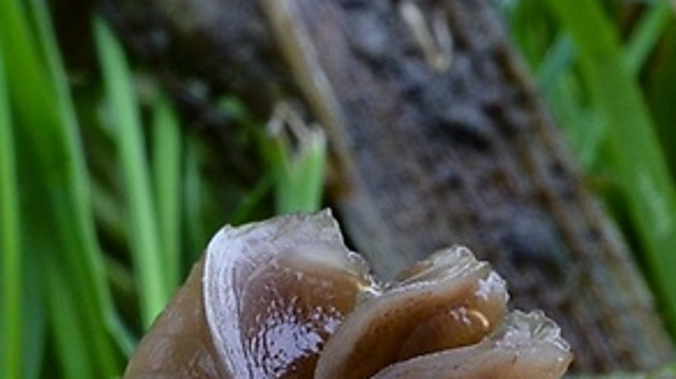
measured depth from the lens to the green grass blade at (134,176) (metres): 0.154
